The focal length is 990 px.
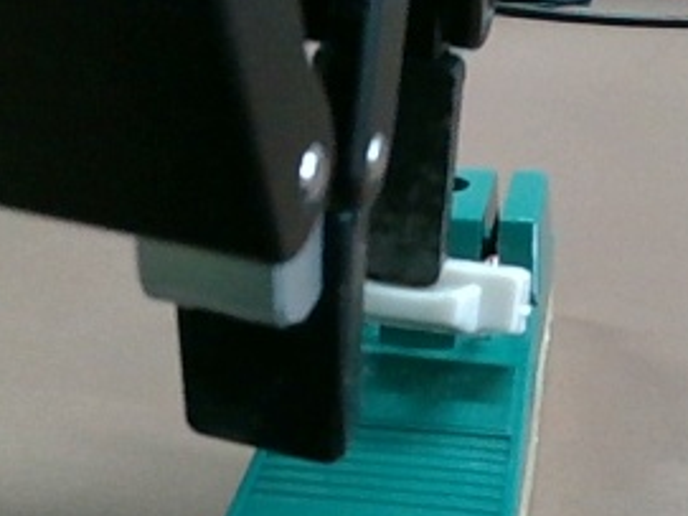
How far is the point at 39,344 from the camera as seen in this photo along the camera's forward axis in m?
0.250

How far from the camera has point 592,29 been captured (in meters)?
0.512

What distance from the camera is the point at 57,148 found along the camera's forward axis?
91 mm

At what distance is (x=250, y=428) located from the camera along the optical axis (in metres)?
0.134

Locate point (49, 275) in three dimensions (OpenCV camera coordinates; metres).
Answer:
(-0.081, 0.005, 0.282)

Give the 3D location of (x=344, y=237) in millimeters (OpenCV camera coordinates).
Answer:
(0, -2, 117)

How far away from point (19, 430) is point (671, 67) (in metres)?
0.344

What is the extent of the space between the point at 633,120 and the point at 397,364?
24.4 centimetres

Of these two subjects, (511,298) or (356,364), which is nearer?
(356,364)

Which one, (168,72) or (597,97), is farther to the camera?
(597,97)

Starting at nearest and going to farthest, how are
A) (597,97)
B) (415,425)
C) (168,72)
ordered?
(168,72), (415,425), (597,97)

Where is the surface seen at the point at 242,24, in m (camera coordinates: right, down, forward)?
(-0.008, -0.018, 0.080)

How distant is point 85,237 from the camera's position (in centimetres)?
30.3

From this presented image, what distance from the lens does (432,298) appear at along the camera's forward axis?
16.2 centimetres

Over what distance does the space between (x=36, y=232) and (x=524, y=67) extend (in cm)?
24.1

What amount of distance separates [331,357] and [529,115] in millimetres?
288

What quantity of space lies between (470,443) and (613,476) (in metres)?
0.052

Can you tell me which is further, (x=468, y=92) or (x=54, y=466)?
(x=468, y=92)

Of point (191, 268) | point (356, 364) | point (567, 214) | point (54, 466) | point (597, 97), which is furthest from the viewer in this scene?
point (597, 97)

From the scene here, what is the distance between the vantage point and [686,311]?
0.824 feet

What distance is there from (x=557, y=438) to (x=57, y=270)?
152mm

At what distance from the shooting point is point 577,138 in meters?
0.369

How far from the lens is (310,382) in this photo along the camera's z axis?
0.128 meters
